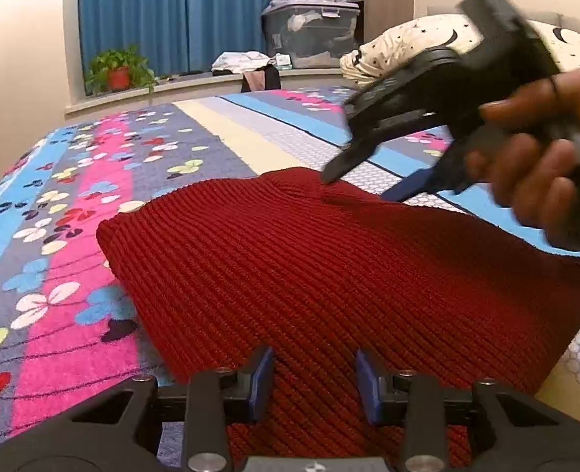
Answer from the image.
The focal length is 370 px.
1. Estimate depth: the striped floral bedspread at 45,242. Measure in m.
0.445 m.
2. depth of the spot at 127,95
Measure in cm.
Approximately 190.5 cm.
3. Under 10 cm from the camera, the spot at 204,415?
yes
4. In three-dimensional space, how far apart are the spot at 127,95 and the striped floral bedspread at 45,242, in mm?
It's about 1785 mm.
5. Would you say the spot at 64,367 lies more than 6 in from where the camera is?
yes
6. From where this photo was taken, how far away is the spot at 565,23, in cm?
110.6 cm from the camera.
